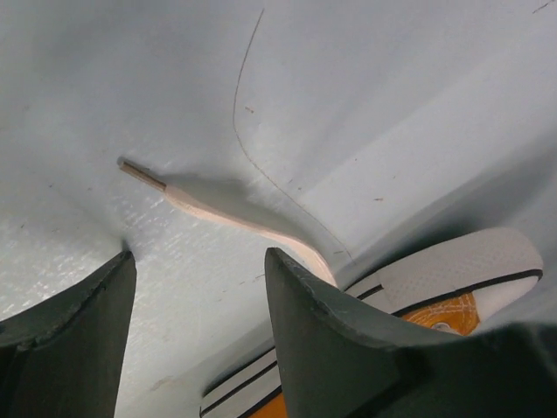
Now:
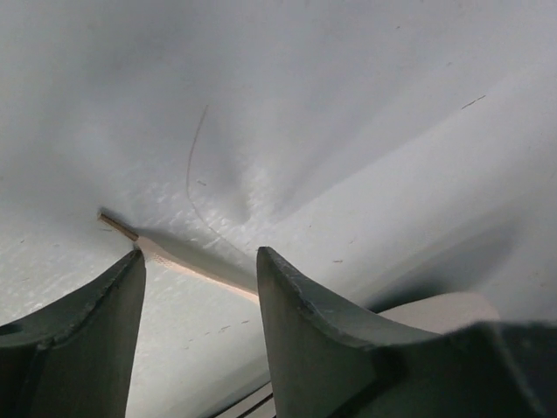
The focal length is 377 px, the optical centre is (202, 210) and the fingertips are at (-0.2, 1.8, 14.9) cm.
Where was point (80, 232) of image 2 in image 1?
[110, 177]
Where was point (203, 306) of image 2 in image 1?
[239, 253]
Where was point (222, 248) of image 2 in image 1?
[265, 188]
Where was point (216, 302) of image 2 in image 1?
[252, 248]
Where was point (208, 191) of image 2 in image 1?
[255, 120]
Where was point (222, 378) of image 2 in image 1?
[252, 329]
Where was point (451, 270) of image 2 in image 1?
[486, 205]
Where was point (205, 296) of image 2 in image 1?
[242, 242]
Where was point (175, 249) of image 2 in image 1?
[208, 198]
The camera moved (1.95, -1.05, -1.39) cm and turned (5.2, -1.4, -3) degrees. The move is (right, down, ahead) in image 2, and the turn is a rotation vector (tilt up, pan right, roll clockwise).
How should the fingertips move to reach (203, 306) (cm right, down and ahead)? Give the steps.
Match in image 1: (239, 253)
Lens distortion: small
Without the rotation = (239, 253) rotated by (-5.2, 1.4, 3) degrees = (246, 290)
Disparity in x = 246 - 203 = 43 px
Pixels from centre = 246 - 202 = 44 px
Depth = (focal length * move right - pixels from centre * move ahead) / disparity = (377 * 1.95 - 44 * (-1.39)) / 43 = (735.15 - (-61.16)) / 43 = 796.31 / 43 = 18.5 cm
Right of the camera = (x - centre x) * depth / focal length = (203 - 202) * 18.5 / 377 = 0.0 cm
Down from the camera = (y - centre y) * depth / focal length = (306 - 210) * 18.5 / 377 = 4.7 cm
Offset = (right, down, depth) - fingertips = (0.0, 4.7, 18.5) - (-0.2, 1.8, 14.9) = (0.2, 2.9, 3.6) cm
Between the fingers? no
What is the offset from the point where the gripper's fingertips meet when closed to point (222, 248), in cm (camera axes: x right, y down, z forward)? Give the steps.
Match in image 1: (265, 188)
Lens distortion: small
Without the rotation = (265, 188) rotated by (-5.2, 1.4, 3) degrees = (275, 226)
Disparity in x = 275 - 222 = 53 px
Pixels from centre = 275 - 202 = 73 px
Depth = (focal length * move right - pixels from centre * move ahead) / disparity = (377 * 1.95 - 73 * (-1.39)) / 53 = (735.15 - (-101.47)) / 53 = 836.62 / 53 = 15.8 cm
Right of the camera = (x - centre x) * depth / focal length = (222 - 202) * 15.8 / 377 = 0.8 cm
Down from the camera = (y - centre y) * depth / focal length = (248 - 210) * 15.8 / 377 = 1.6 cm
Offset = (right, down, depth) - fingertips = (0.8, 1.6, 15.8) - (-0.2, 1.8, 14.9) = (1.0, -0.2, 0.9) cm
Between the fingers? maybe
